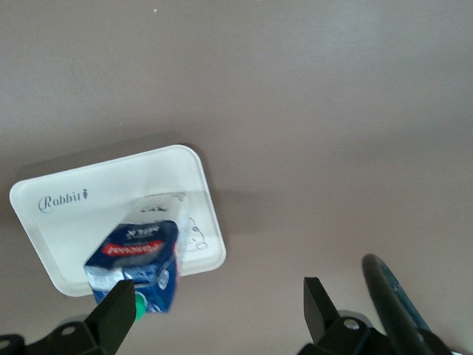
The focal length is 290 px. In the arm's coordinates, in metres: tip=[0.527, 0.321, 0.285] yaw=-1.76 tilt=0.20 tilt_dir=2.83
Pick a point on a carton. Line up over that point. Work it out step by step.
Carton: pixel (137, 263)
Going straight down, the gripper lands at: (233, 160)
Offset right in the image ≈ -0.090 m
Offset up in the image ≈ -0.057 m
Image right, in the arm's axes = (cos(yaw), sin(yaw)) = (cos(-1.76), sin(-1.76)) = (-0.188, -0.982)
Image up, in the arm's axes = (-sin(yaw), cos(yaw)) = (0.982, -0.188)
Move = offset right × image right + offset up × image up = -0.090 × (-0.188, -0.982) + (-0.057) × (0.982, -0.188) = (-0.039, 0.099) m
New position = tip + move = (0.527, 0.321) + (-0.039, 0.099) = (0.488, 0.420) m
Length of the move = √((-0.039)² + 0.099²) = 0.106 m
Already lined up (within 0.02 m)? 0.106 ≥ 0.02, so no
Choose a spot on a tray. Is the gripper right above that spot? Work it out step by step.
Tray: pixel (66, 203)
Going straight down, the gripper lands at: (233, 160)
Offset right in the image ≈ -0.261 m
Offset up in the image ≈ -0.065 m
Image right, in the arm's axes = (cos(yaw), sin(yaw)) = (cos(-1.76), sin(-1.76)) = (-0.188, -0.982)
Image up, in the arm's axes = (-sin(yaw), cos(yaw)) = (0.982, -0.188)
Move = offset right × image right + offset up × image up = -0.261 × (-0.188, -0.982) + (-0.065) × (0.982, -0.188) = (-0.015, 0.269) m
New position = tip + move = (0.527, 0.321) + (-0.015, 0.269) = (0.512, 0.590) m
Length of the move = √((-0.015)² + 0.269²) = 0.269 m
Lined up (within 0.02 m)? 0.269 ≥ 0.02, so no
